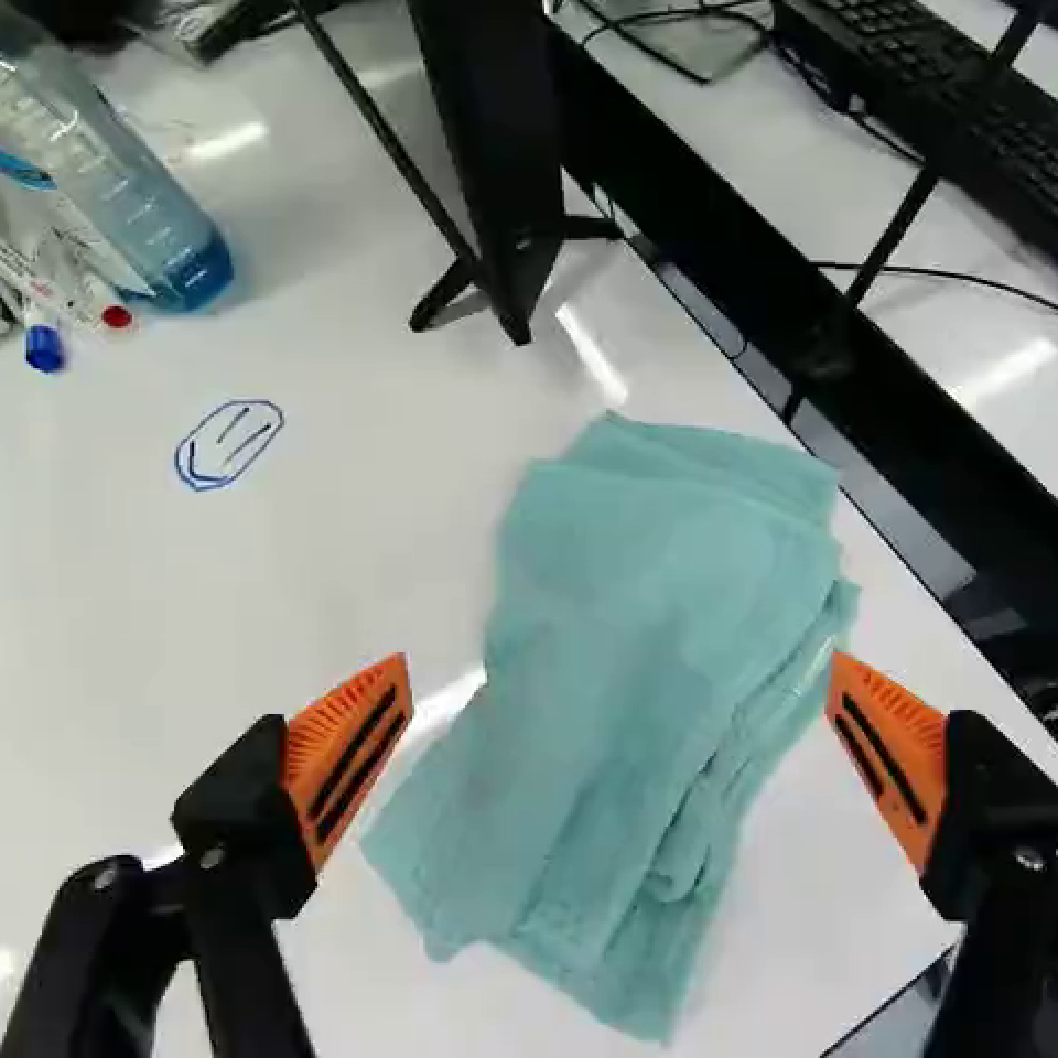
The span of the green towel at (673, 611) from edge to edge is 0.148 m.
